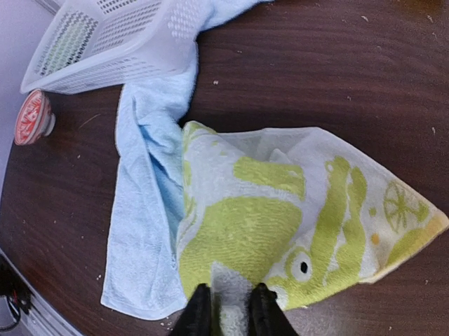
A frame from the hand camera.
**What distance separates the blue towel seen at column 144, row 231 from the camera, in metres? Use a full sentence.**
From where the picture was taken, the blue towel seen at column 144, row 231 is about 0.266 m away.

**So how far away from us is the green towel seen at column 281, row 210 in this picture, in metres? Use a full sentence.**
From the look of it, the green towel seen at column 281, row 210 is 0.106 m from the camera.

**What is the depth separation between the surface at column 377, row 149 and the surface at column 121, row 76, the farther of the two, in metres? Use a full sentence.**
The depth of the surface at column 121, row 76 exceeds that of the surface at column 377, row 149 by 0.070 m.

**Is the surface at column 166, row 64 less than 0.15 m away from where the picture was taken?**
No

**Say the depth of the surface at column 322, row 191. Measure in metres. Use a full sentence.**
Along the camera's viewing axis, the surface at column 322, row 191 is 0.192 m out.

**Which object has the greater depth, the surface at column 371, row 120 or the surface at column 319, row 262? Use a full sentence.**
Out of the surface at column 371, row 120 and the surface at column 319, row 262, the one further from the camera is the surface at column 371, row 120.

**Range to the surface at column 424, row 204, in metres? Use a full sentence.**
From the lens, the surface at column 424, row 204 is about 0.166 m away.

